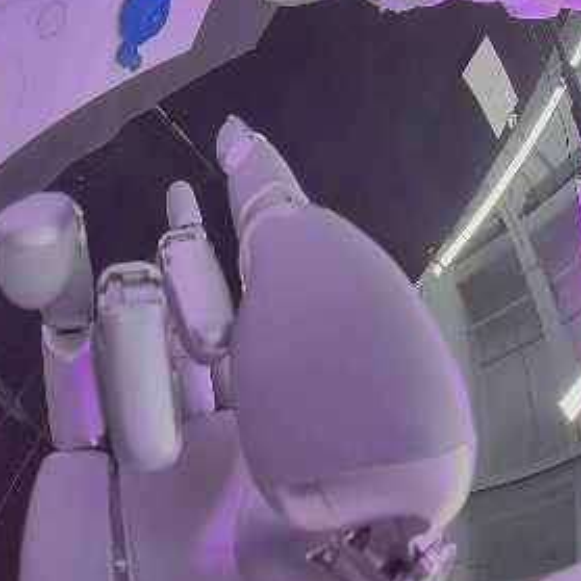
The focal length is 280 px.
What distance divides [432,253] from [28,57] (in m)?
1.328

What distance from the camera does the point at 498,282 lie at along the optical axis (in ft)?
7.830

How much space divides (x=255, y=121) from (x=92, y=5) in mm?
905

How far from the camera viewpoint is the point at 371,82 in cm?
91.8

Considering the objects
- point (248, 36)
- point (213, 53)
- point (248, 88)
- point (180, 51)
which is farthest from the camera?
point (248, 88)

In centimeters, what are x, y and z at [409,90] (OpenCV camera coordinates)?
(48.0, -60.5, 92.6)

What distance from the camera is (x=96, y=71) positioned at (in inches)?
7.28

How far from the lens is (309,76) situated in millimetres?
912

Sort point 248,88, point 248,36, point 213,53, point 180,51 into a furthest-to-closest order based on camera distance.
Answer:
point 248,88
point 248,36
point 213,53
point 180,51

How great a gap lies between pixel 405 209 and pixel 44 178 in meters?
1.168

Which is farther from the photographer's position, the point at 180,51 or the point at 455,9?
the point at 455,9

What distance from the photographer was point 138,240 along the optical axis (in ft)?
2.543

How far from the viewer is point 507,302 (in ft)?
7.495

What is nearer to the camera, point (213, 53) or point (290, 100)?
point (213, 53)

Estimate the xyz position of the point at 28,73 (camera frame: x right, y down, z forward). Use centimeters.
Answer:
(-17.8, -11.3, 11.1)

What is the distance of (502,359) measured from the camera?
7.539 ft

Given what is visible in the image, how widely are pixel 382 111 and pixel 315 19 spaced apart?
379 mm

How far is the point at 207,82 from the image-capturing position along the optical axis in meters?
0.908

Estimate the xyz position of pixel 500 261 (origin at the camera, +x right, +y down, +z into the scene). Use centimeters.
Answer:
(211.7, -16.3, 238.9)

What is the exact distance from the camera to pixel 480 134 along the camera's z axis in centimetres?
98.0

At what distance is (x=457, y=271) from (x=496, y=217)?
63.0cm

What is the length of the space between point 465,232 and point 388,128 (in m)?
1.580
